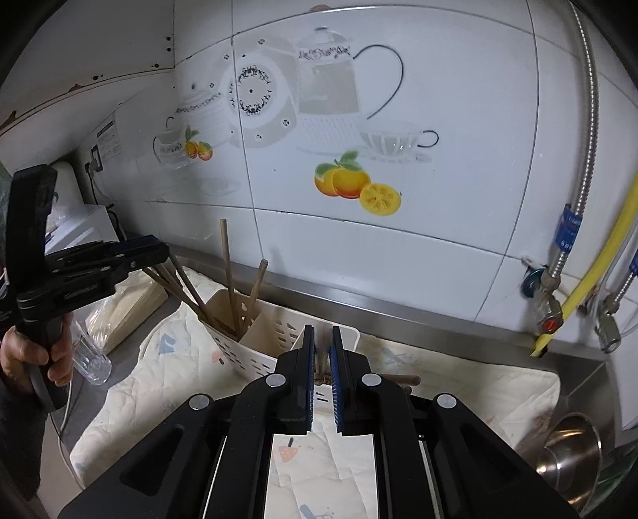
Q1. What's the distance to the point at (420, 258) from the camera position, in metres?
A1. 0.270 metres

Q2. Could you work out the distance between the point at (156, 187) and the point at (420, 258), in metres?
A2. 0.496 metres

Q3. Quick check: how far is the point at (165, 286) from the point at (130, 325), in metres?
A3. 0.331 metres

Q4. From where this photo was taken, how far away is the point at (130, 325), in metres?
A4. 0.428 metres

